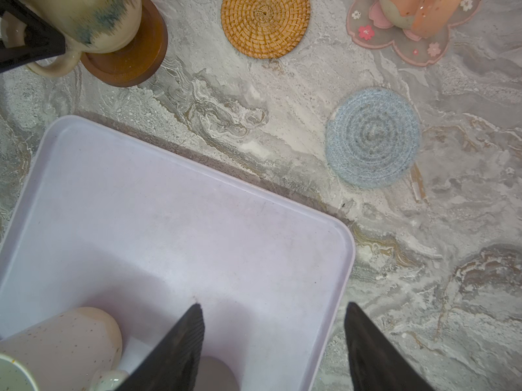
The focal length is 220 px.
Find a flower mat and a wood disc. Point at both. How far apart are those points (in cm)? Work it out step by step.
Flower mat: pixel (428, 50), depth: about 25.8 cm
Wood disc: pixel (133, 61), depth: about 26.4 cm
Difference across the image: about 34.9 cm
Depth difference = 26.4 - 25.8 = 0.6 cm
Distance = sqrt(difference across the image^2 + depth difference^2) = sqrt(34.9^2 + 0.6^2) = 34.9 cm
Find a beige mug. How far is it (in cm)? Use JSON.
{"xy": [103, 20], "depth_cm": 19.6}
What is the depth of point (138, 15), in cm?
22.1
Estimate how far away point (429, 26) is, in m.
0.195
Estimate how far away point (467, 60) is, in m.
0.255
